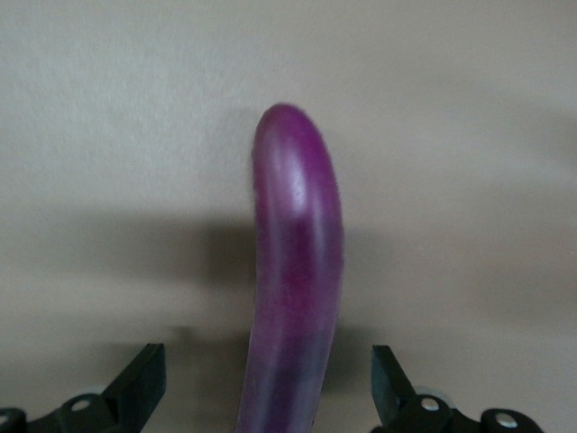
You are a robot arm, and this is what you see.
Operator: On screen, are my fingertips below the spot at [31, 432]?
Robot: No.
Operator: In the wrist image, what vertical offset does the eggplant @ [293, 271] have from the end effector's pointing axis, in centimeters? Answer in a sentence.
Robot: Relative to where the jaws point in the wrist view, the eggplant @ [293, 271] is 4.6 cm up.
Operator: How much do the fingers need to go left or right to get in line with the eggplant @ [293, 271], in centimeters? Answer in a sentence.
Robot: For the fingers to line up with the eggplant @ [293, 271], the hand should shift 1.1 cm right.
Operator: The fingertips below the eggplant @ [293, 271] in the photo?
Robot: Yes.
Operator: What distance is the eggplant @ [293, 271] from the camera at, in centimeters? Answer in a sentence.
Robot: The eggplant @ [293, 271] appears at a camera distance of 13.2 cm.
